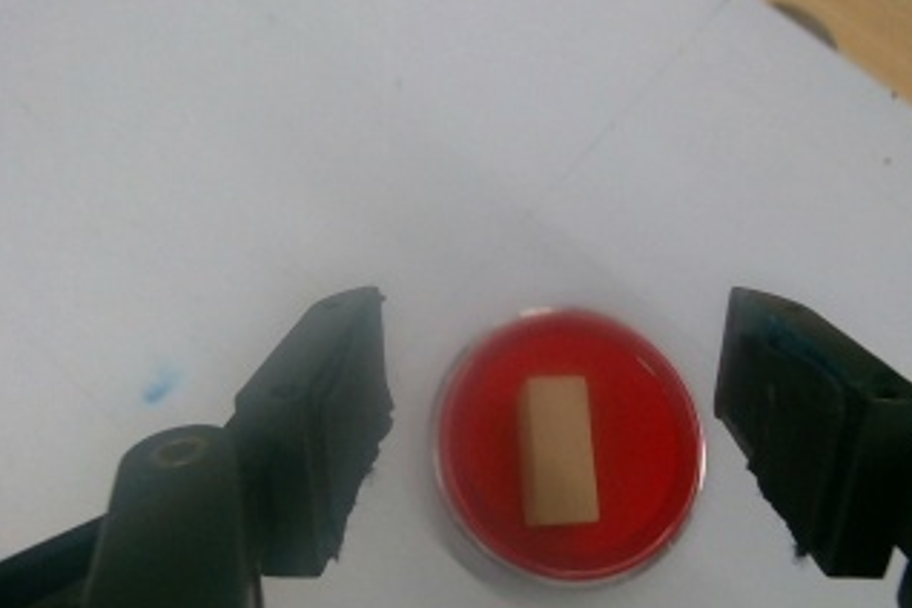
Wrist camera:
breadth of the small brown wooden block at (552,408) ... 1.7 centimetres.
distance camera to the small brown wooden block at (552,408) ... 15.6 centimetres.
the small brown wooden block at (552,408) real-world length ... 3.5 centimetres.
